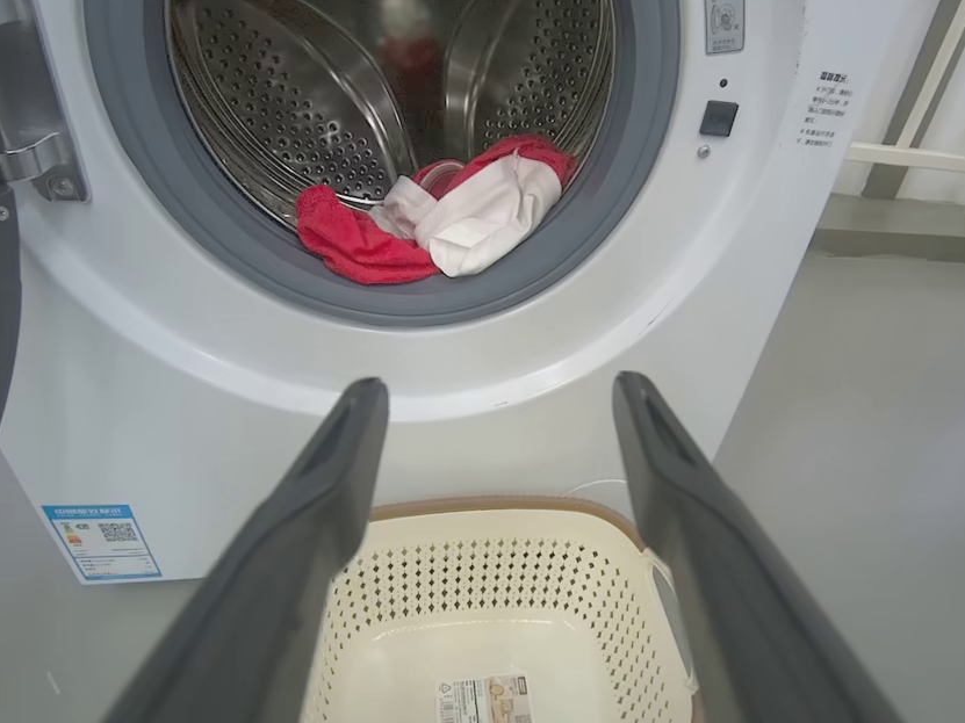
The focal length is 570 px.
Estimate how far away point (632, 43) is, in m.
0.357
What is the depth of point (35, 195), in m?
0.338
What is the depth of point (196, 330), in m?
0.414
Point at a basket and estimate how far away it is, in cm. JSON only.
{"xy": [515, 593], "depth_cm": 57.9}
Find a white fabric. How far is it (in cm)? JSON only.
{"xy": [468, 225], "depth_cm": 47.6}
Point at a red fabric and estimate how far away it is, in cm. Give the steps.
Location: (371, 257)
Edges: (296, 207), (410, 281)
Apparent span = √((410 - 296)² + (281 - 207)²) = 136 px
Actual span ≈ 10.7 cm
Distance = focal length · actual span / apparent span = 570 · 10.7 / 136 = 44.8 cm
